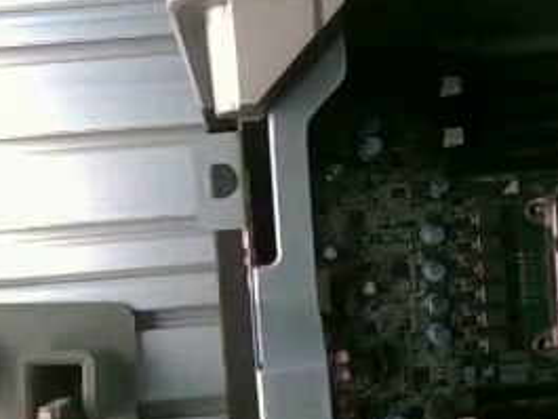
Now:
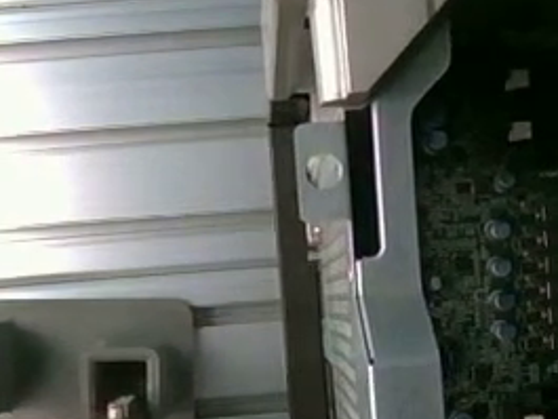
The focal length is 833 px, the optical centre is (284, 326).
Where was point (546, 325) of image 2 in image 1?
[481, 329]
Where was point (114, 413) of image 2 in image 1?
[45, 416]
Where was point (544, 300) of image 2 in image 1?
[479, 304]
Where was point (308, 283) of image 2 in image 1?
[242, 287]
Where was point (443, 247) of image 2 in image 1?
[379, 252]
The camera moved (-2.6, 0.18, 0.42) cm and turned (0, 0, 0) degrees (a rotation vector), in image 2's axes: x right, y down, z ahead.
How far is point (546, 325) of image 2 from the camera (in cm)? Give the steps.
In image 1: (481, 329)
Lens distortion: small
Corrected for the turn = (481, 329) rotated by (0, 0, 0) degrees = (481, 329)
Shift in x = 481 − 546 = -65 px
Pixels from centre = 481 − 284 = 197 px
Depth = (focal length × move right − pixels from centre × move ahead) / shift = (833 × (-2.6) − 197 × 0.42) / (-65) = (-2165.8 − 82.74) / (-65) = -2248.54 / (-65) = 34.6 cm
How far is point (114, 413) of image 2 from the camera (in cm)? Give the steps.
In image 1: (45, 416)
Lens distortion: small
Corrected for the turn = (45, 416) rotated by (0, 0, 0) degrees = (45, 416)
Shift in x = 45 − 114 = -69 px
Pixels from centre = 45 − 284 = -239 px
Depth = (focal length × move right − pixels from centre × move ahead) / shift = (833 × (-2.6) − (-239) × 0.42) / (-69) = (-2165.8 − (-100.38)) / (-69) = -2065.42 / (-69) = 29.9 cm
